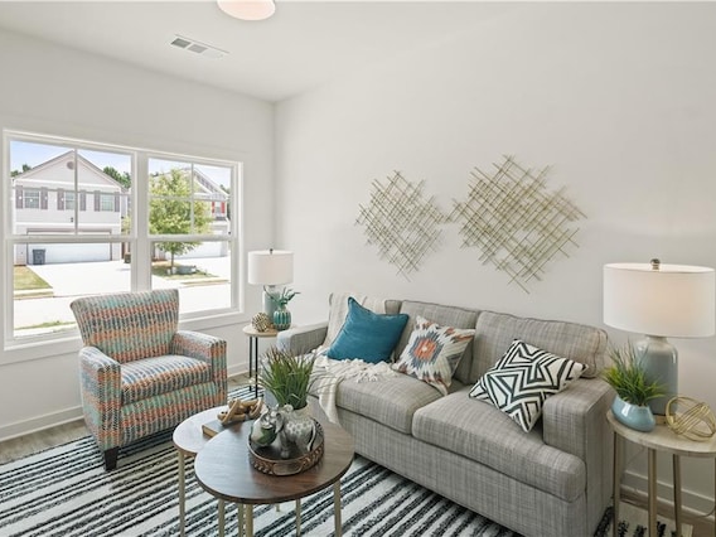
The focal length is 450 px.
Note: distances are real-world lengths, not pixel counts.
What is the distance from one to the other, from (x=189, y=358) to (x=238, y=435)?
140 cm

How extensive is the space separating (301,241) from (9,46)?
2.54 metres

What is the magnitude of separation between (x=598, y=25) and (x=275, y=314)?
9.26ft

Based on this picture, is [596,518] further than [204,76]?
No

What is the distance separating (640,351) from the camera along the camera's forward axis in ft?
6.42

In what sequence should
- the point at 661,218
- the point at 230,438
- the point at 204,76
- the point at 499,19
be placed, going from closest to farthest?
1. the point at 230,438
2. the point at 661,218
3. the point at 499,19
4. the point at 204,76

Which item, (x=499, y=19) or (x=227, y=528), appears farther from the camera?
(x=499, y=19)

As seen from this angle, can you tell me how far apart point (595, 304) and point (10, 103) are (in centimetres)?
383

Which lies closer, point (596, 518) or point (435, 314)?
point (596, 518)

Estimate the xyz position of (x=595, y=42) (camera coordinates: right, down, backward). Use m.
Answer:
(1.29, -1.23, -2.49)

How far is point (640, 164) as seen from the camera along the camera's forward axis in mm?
2361

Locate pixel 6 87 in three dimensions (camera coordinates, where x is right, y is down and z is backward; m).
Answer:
(-2.29, -1.18, -2.88)

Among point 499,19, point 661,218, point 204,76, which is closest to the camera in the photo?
point 661,218

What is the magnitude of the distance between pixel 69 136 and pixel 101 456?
2.19 meters

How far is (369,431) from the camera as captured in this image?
8.30 ft

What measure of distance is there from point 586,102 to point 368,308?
1877 mm

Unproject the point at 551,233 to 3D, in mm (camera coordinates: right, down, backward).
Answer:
(1129, -203, -2672)

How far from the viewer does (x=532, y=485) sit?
6.24ft

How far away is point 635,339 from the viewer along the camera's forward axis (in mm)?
2390

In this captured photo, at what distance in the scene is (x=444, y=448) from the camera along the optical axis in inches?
86.3

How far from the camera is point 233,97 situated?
414cm

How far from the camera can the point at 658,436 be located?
5.88 ft

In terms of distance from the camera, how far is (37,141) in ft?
10.2
